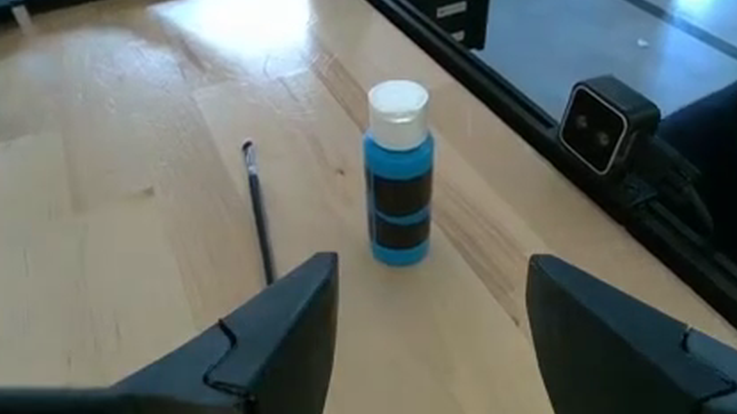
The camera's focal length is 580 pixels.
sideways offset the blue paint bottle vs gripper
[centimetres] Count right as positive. -0.2
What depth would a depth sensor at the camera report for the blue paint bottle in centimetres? 25.7
